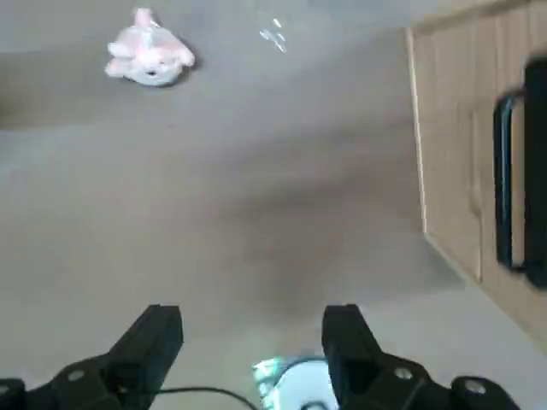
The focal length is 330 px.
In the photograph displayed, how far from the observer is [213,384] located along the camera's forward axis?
690 mm

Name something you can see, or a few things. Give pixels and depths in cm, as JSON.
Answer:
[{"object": "black handle", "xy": [506, 180], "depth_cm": 28.0}]

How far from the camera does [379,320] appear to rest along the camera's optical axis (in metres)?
0.644

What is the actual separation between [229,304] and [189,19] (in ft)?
1.533

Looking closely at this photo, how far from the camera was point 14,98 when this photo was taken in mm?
468

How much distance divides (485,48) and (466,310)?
51.7cm

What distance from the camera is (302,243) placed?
572mm

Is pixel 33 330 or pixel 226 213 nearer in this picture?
pixel 226 213

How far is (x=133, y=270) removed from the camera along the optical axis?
580 mm

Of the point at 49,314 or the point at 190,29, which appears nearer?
the point at 190,29

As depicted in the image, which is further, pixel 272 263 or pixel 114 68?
pixel 272 263

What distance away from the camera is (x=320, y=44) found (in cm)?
45.7

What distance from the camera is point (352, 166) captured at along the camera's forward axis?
0.525 metres

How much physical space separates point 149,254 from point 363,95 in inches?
17.09

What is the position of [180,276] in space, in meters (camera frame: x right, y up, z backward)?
(-0.170, -0.121, -0.587)

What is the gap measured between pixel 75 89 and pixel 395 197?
1.683 feet

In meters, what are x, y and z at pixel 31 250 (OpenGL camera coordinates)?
(-0.416, -0.072, -0.556)

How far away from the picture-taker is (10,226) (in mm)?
539
